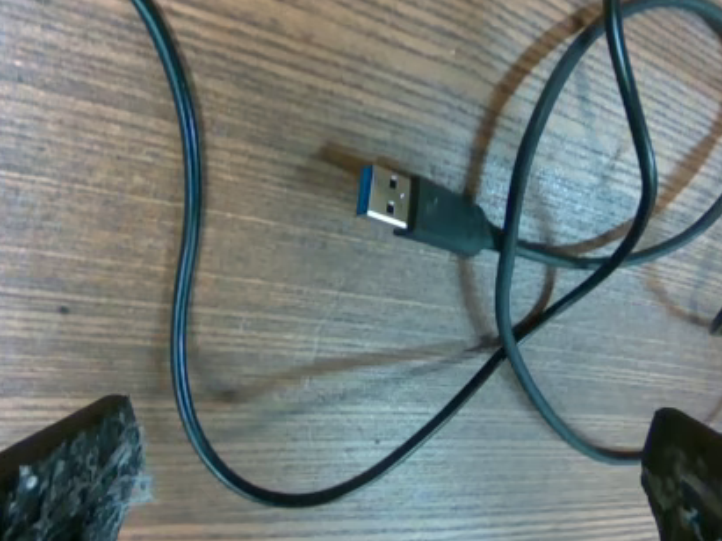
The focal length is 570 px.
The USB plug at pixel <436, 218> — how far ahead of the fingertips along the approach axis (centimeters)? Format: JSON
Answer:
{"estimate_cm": 5.7}
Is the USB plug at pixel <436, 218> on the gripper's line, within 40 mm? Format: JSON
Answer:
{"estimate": true}
